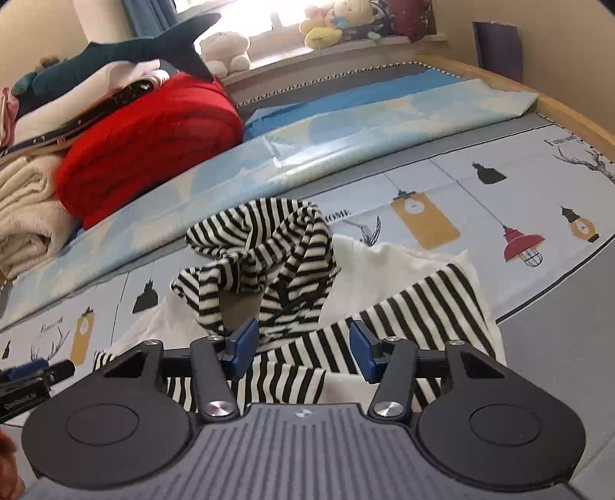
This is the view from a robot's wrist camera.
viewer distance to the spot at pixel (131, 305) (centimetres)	41.9
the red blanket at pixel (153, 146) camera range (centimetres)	60.3
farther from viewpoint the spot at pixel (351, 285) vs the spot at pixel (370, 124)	spot at pixel (370, 124)
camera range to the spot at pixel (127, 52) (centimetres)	57.3
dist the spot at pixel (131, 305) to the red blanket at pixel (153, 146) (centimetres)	40.5
